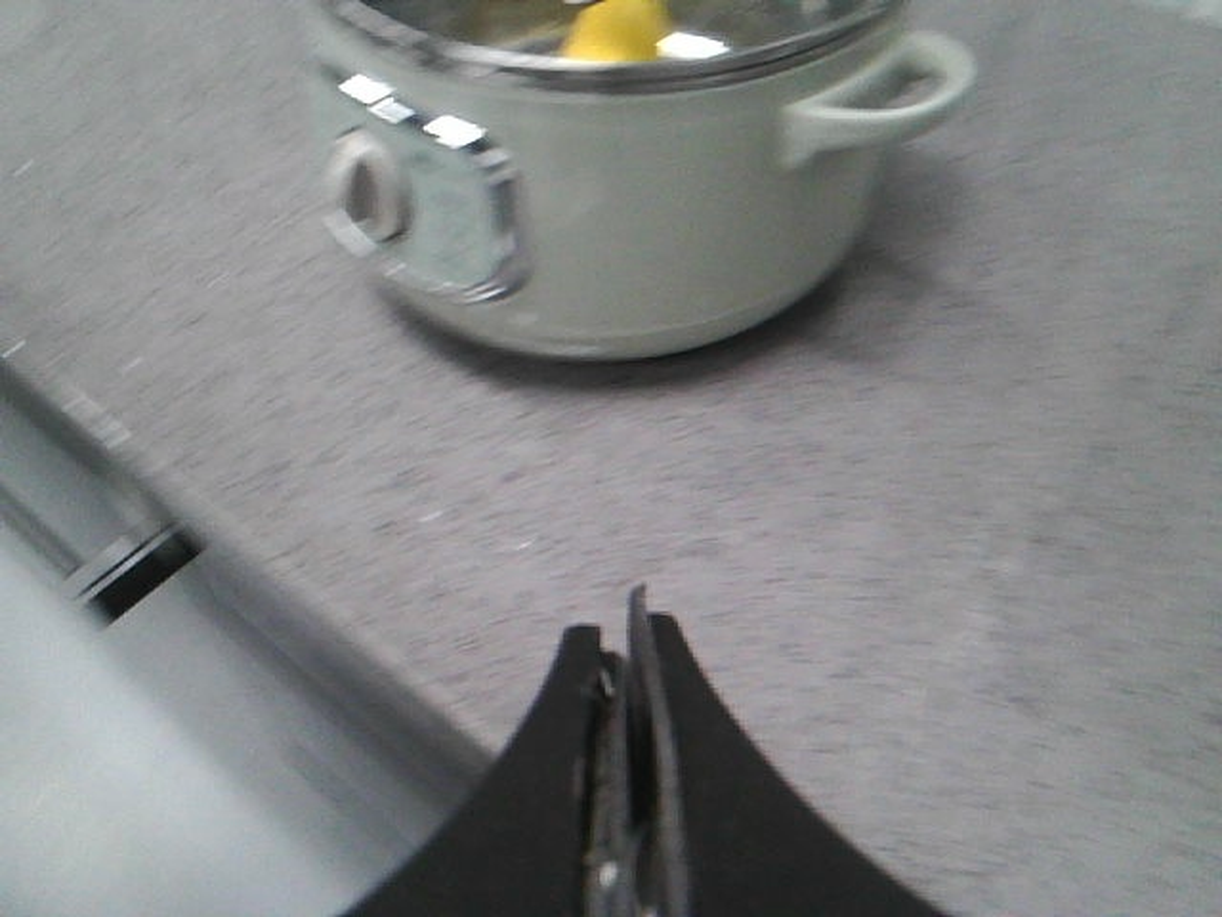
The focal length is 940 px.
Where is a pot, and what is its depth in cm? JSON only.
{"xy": [558, 201], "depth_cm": 32.5}
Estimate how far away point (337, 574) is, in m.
0.342
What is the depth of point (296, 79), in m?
0.574
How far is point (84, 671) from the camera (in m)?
1.206
